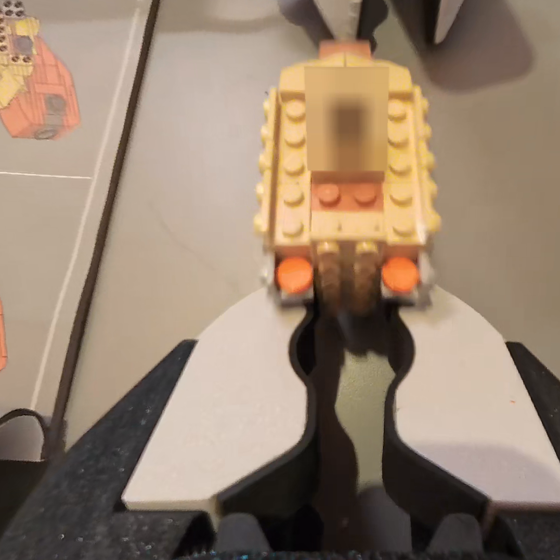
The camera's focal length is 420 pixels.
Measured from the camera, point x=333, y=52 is 4.9 in away.
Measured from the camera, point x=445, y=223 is 6.0 in away.
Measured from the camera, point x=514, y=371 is 3.0 in away.
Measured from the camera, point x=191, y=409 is 3.1 in away.
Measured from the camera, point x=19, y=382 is 6.1 in away.
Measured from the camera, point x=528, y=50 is 6.7 in away.
